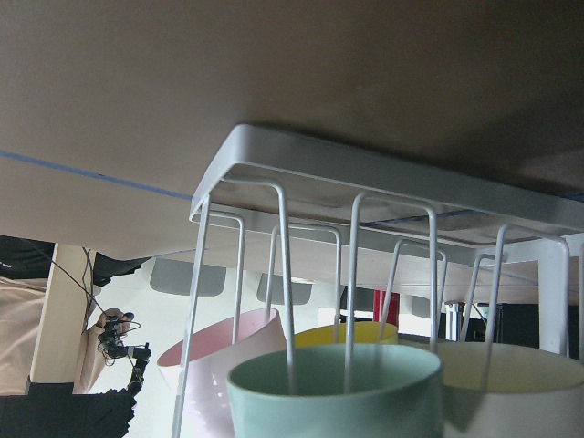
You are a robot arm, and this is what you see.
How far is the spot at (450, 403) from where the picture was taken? Looking through the camera, the spot at (450, 403) is about 15.6 cm away.
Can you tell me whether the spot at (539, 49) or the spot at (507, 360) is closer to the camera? The nearer to the camera, of the spot at (539, 49) and the spot at (507, 360), is the spot at (539, 49).
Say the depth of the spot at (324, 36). The camera sees the spot at (324, 36) at a depth of 10.0 cm.
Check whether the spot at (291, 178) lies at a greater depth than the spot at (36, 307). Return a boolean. False
